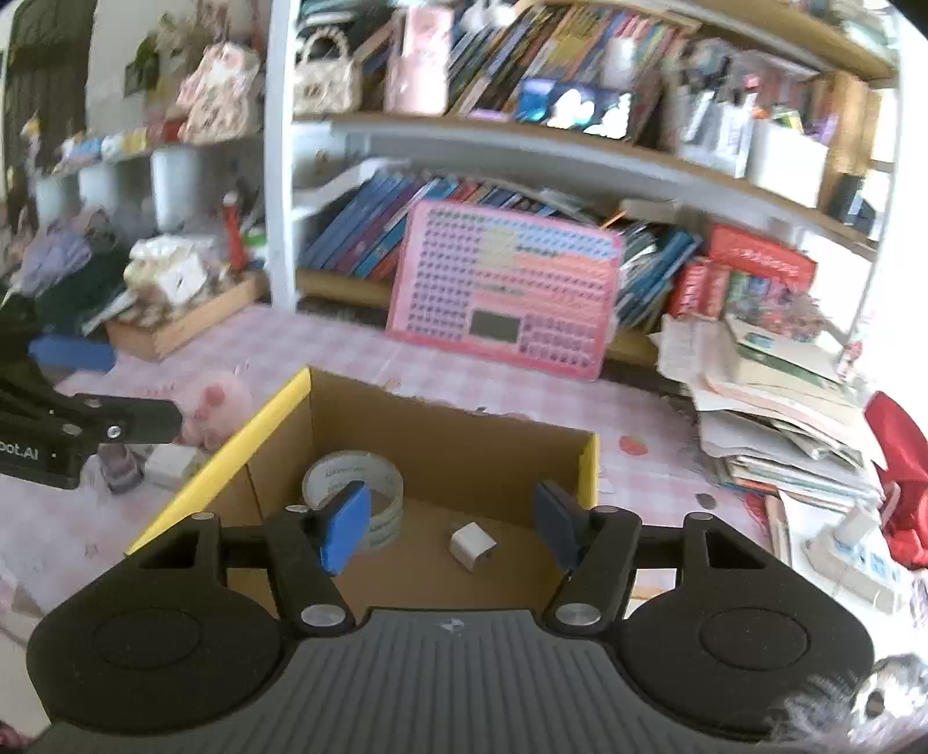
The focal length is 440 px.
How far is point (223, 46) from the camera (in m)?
0.476
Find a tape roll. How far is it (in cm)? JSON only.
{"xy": [388, 526], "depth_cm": 32.9}
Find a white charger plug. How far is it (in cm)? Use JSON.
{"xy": [472, 546], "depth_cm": 31.9}
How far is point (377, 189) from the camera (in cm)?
65.2
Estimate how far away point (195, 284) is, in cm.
62.2
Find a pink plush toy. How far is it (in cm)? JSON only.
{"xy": [215, 406], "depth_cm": 38.1}
